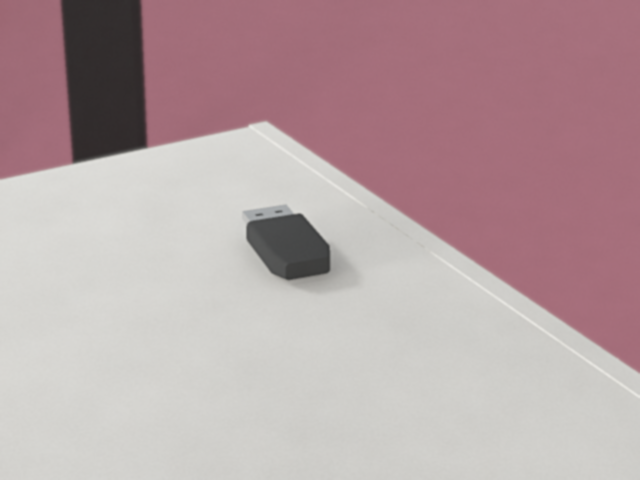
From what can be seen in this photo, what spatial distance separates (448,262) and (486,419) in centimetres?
7.5

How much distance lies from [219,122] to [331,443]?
3.083m

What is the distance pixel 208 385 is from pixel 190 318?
1.24 inches

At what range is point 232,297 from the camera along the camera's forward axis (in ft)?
1.109

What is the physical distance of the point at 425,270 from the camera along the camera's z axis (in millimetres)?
354

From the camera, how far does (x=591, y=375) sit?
309mm

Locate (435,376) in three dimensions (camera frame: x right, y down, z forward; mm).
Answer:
(28, 33, 307)

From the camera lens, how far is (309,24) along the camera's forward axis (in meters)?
4.084

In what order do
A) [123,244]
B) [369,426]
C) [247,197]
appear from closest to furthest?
[369,426]
[123,244]
[247,197]

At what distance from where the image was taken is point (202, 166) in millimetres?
413

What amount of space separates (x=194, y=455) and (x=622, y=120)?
327.6 centimetres

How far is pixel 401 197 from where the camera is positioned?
2.955m

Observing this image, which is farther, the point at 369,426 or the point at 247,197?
the point at 247,197

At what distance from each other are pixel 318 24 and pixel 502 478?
153.09 inches

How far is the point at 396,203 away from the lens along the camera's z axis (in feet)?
9.598

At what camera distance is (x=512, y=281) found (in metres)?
2.612

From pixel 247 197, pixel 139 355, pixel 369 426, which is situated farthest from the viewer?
pixel 247 197

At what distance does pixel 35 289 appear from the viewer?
13.35 inches

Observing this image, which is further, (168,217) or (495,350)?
(168,217)

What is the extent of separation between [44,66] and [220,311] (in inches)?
136.79

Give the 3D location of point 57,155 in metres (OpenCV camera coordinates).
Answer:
(-0.654, -0.211, 3.117)

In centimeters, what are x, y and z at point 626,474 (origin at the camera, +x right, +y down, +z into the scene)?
(6.7, 5.2, 27.5)
